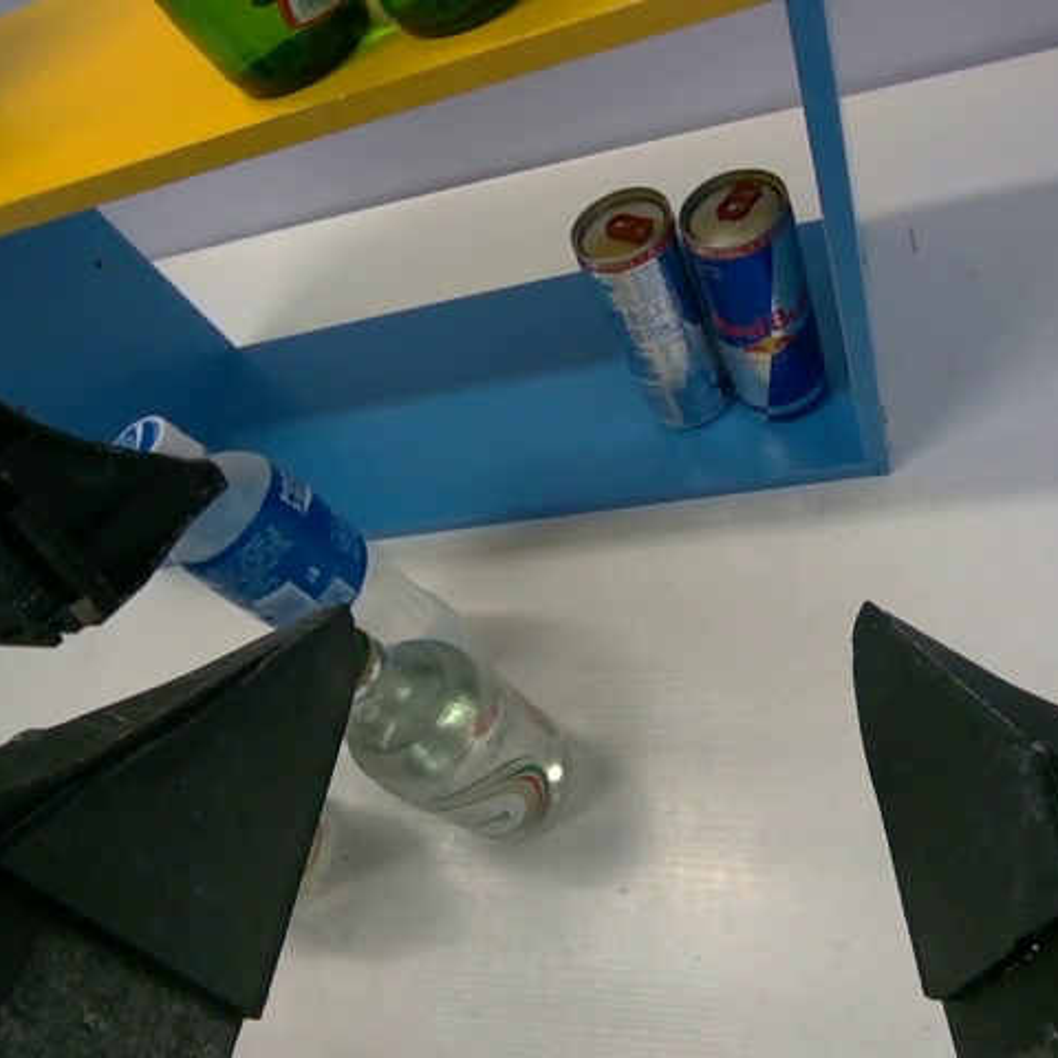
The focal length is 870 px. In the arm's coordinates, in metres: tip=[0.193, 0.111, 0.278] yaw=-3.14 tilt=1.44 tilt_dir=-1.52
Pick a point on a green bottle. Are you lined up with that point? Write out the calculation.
Green bottle: pixel (272, 45)
Going straight down, the gripper lands at: (831, 889)
Gap right in the picture ≈ -0.123 m
Gap up in the picture ≈ 0.232 m
Picture right, in the arm's axes = (cos(yaw), sin(yaw)) = (cos(-3.14), sin(-3.14)) = (-1.000, -0.002)
Picture up, in the arm's axes = (-sin(yaw), cos(yaw)) = (0.002, -1.000)
Move = gap right × picture right + gap up × picture up = -0.123 × (-1.000, -0.002) + 0.232 × (0.002, -1.000) = (0.123, -0.232) m
Target = tip + move = (0.193, 0.111) + (0.123, -0.232) = (0.316, -0.121) m
Length of the move = √(0.123² + (-0.232)²) = 0.263 m
Lined up (within 0.02 m)? 0.263 ≥ 0.02, so no
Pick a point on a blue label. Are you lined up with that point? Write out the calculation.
Blue label: pixel (296, 560)
Going straight down, the gripper lands at: (831, 889)
Gap right in the picture ≈ -0.192 m
Gap up in the picture ≈ 0.117 m
Picture right, in the arm's axes = (cos(yaw), sin(yaw)) = (cos(-3.14), sin(-3.14)) = (-1.000, -0.002)
Picture up, in the arm's axes = (-sin(yaw), cos(yaw)) = (0.002, -1.000)
Move = gap right × picture right + gap up × picture up = -0.192 × (-1.000, -0.002) + 0.117 × (0.002, -1.000) = (0.192, -0.117) m
Target = tip + move = (0.193, 0.111) + (0.192, -0.117) = (0.385, -0.006) m
Length of the move = √(0.192² + (-0.117)²) = 0.225 m
Lined up (within 0.02 m)? 0.225 ≥ 0.02, so no
